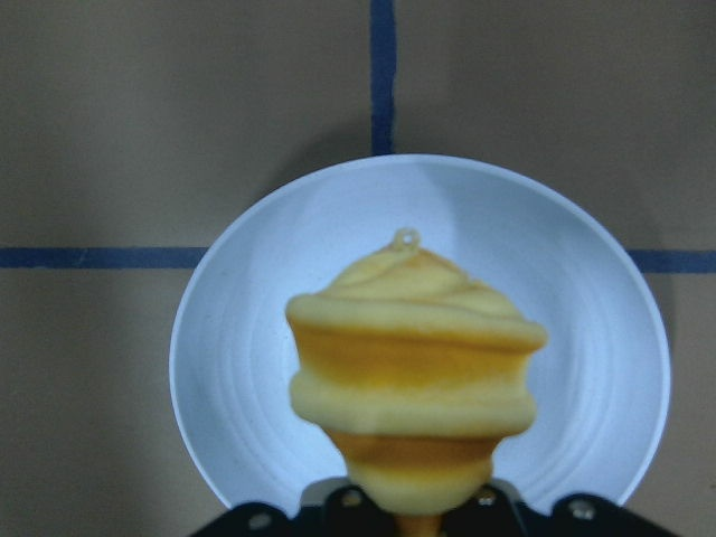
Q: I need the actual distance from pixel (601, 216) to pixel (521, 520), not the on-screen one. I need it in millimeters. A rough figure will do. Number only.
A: 140
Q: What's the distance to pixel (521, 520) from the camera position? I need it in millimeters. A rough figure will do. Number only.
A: 106
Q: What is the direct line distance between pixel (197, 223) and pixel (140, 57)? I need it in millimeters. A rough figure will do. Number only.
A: 69
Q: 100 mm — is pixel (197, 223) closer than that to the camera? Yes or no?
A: No.
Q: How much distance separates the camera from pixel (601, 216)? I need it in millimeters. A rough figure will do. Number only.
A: 208
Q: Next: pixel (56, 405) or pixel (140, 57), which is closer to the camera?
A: pixel (140, 57)
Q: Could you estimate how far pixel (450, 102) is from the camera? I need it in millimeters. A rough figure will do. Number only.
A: 200
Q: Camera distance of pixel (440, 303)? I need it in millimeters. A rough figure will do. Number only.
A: 101
